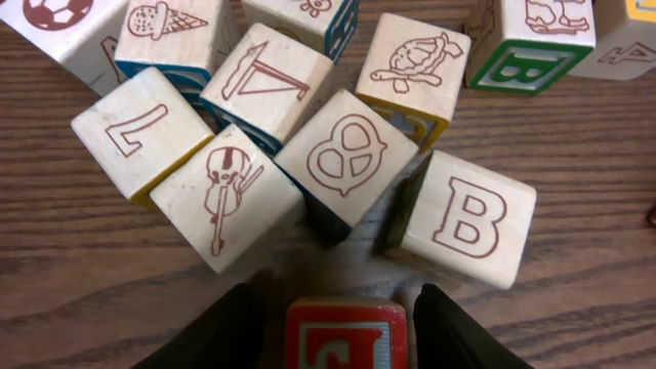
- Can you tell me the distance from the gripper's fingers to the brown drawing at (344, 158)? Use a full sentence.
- From the fingertips, the distance to the brown drawing at (344, 158) comes to 42 mm.
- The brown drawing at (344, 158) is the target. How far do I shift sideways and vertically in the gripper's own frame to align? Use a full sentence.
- The in-plane displacement from the gripper axis to the brown drawing at (344, 158) amounts to 5 mm right and 38 mm up.
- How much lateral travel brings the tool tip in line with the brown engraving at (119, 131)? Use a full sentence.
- The horizontal offset in the image from the tool tip to the brown engraving at (119, 131) is 58 mm left.
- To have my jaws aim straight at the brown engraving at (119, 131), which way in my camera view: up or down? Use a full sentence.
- Going by the hand-eye camera, the hand must shift toward the brown engraving at (119, 131) up.
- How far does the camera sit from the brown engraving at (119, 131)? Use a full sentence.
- The depth of the brown engraving at (119, 131) is 93 mm.
